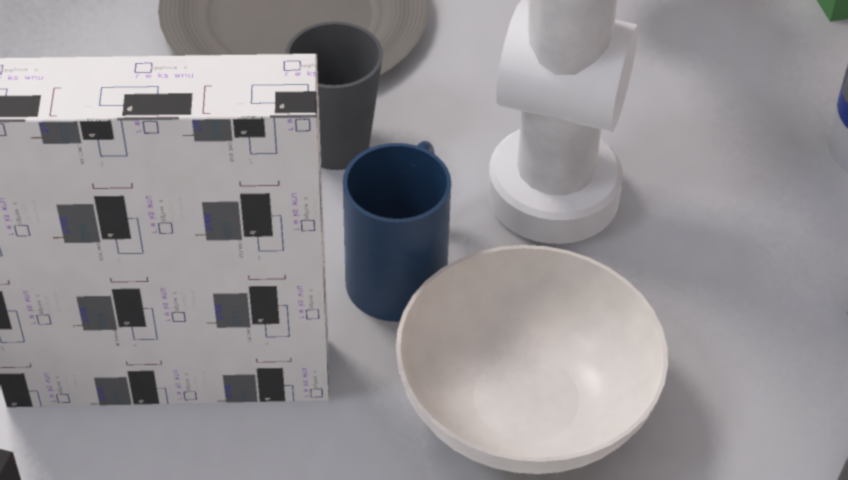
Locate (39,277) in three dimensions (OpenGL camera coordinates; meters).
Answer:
(-0.246, -0.024, -1.080)

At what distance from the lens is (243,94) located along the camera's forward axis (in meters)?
0.992

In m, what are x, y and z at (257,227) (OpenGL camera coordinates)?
(-0.104, 0.008, -1.052)

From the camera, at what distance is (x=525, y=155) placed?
1.269 meters

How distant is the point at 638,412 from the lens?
114.9cm

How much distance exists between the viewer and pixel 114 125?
0.980m

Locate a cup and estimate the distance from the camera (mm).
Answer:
[346, 102], 1274 mm

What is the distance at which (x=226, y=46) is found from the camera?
1426mm

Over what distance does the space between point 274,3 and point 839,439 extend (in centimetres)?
61.4

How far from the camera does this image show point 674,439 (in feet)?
3.860

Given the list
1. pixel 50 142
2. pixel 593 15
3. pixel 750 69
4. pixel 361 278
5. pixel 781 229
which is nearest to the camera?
pixel 50 142

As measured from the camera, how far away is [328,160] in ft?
4.369

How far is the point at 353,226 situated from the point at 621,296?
0.196m

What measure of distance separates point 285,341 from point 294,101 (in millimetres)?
213

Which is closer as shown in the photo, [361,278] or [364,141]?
[361,278]

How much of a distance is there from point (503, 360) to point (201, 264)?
252 millimetres

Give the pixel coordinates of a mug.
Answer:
[394, 245]

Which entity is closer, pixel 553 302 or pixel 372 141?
pixel 553 302

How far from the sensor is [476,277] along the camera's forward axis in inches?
47.78
